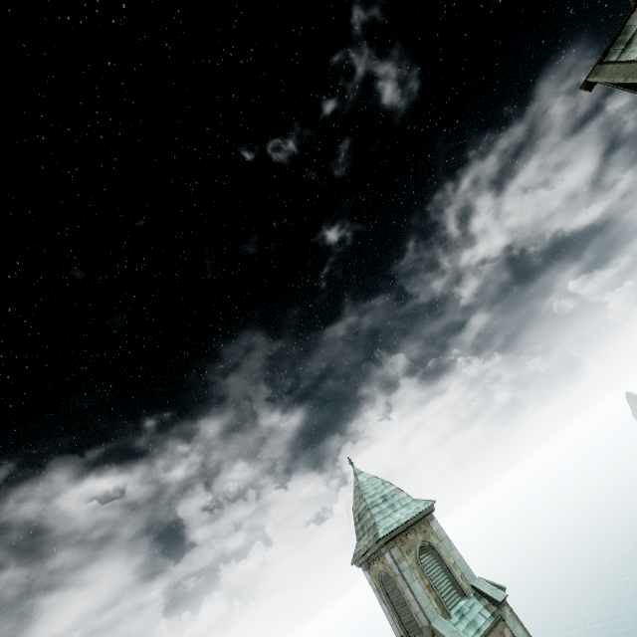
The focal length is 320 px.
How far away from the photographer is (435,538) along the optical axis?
899 inches

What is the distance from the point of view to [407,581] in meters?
20.3

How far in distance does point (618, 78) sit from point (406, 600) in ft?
94.3

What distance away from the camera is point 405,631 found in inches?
827

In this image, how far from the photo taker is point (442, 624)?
61.7ft

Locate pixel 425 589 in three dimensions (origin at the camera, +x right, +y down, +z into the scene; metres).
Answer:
(6.81, 17.26, 20.27)

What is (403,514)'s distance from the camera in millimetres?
23500

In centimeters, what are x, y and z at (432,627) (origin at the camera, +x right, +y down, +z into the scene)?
(671, 1819, 1875)

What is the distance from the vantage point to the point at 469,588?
20969 mm

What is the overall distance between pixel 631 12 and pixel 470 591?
30.4m

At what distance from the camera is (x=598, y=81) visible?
12.1 meters

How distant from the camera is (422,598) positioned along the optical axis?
65.2ft

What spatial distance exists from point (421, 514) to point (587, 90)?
26.2 meters

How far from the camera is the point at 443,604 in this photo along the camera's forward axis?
1983cm

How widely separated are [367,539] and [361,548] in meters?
1.26

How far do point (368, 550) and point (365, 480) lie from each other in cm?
484

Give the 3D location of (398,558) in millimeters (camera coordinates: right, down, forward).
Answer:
(5342, 16025, 21234)
